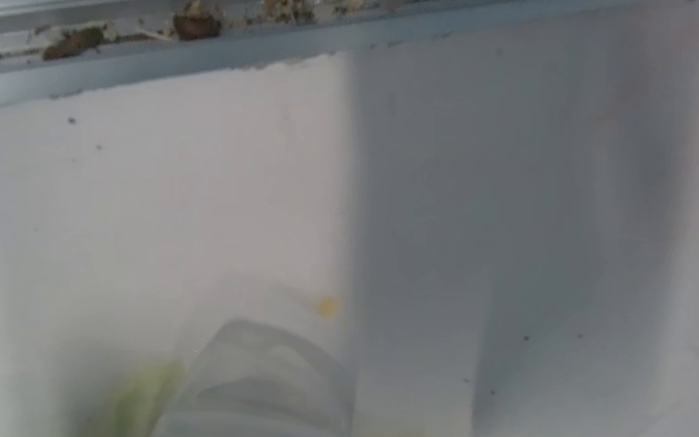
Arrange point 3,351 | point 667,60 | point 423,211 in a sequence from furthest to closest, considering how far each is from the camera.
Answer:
point 667,60 > point 423,211 > point 3,351

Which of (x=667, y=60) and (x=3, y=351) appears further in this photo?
(x=667, y=60)

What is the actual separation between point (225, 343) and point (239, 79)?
0.159 ft

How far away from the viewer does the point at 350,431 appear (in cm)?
10.1

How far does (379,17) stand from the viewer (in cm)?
10.2

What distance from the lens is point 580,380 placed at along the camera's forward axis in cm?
12.6

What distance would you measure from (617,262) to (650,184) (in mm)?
19

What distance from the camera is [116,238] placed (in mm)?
80

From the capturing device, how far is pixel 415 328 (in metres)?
0.10

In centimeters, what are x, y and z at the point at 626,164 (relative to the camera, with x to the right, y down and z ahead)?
(6.7, -1.1, 12.4)

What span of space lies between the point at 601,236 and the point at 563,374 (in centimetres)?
3.4

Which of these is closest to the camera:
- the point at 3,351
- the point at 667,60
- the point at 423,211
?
the point at 3,351

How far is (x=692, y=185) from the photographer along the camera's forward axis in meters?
0.13

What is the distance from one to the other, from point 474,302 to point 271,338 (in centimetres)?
5.0

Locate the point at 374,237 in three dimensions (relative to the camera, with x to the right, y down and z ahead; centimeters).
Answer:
(0.5, 0.5, 10.0)

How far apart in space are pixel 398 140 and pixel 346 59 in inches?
0.73

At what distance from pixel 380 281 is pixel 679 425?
4.36 inches

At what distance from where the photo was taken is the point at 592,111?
0.12 m

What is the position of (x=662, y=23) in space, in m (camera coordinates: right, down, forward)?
(0.071, -0.040, 0.124)

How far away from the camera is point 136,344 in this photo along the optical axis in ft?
0.27

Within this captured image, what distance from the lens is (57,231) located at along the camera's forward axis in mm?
76

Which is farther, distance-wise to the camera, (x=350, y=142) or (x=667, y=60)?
(x=667, y=60)

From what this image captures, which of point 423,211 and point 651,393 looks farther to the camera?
point 651,393
